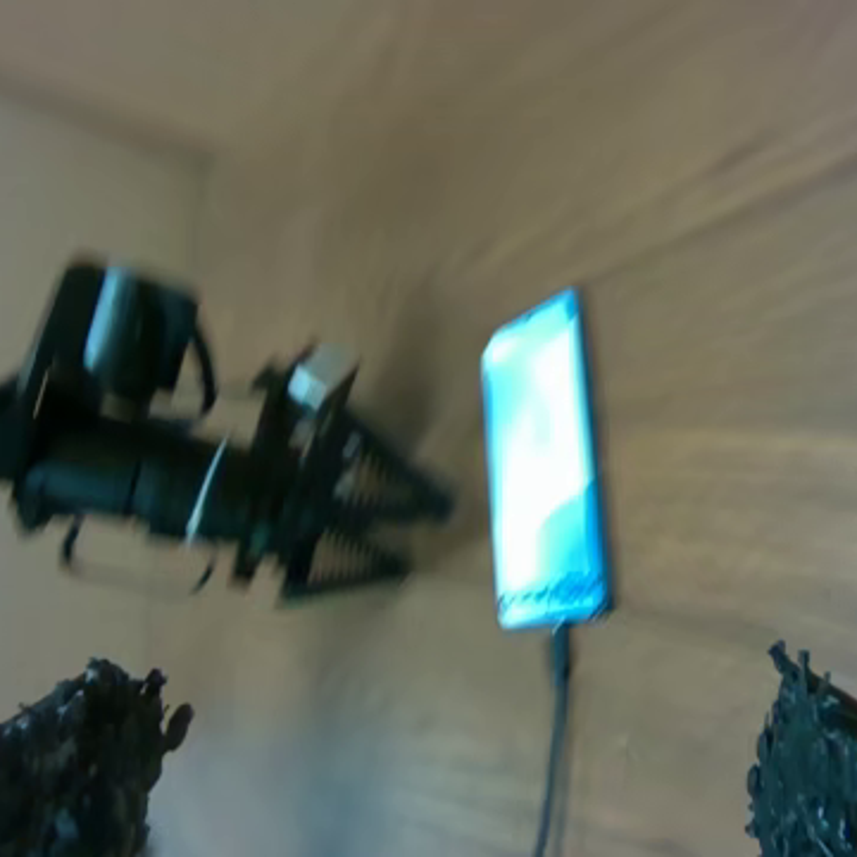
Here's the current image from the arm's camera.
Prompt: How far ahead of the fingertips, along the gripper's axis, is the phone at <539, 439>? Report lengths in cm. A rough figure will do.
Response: Around 28 cm forward.

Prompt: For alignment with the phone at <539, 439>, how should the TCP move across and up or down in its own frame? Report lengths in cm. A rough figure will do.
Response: The gripper should go 3 cm to the right and 10 cm down.

